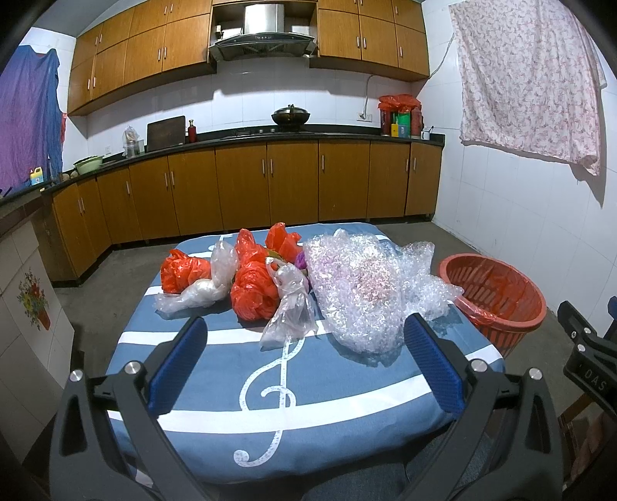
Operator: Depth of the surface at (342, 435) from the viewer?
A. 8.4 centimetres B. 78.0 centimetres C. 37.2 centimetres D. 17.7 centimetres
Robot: D. 17.7 centimetres
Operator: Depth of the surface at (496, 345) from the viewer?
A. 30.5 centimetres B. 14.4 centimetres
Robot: A. 30.5 centimetres
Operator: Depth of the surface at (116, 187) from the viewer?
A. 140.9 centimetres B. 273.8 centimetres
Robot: A. 140.9 centimetres
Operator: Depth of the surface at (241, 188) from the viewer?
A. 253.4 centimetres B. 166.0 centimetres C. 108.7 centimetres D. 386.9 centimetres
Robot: B. 166.0 centimetres
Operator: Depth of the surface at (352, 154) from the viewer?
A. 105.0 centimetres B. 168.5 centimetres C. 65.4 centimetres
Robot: B. 168.5 centimetres
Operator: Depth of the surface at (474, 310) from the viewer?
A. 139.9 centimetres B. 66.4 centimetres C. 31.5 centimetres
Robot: C. 31.5 centimetres
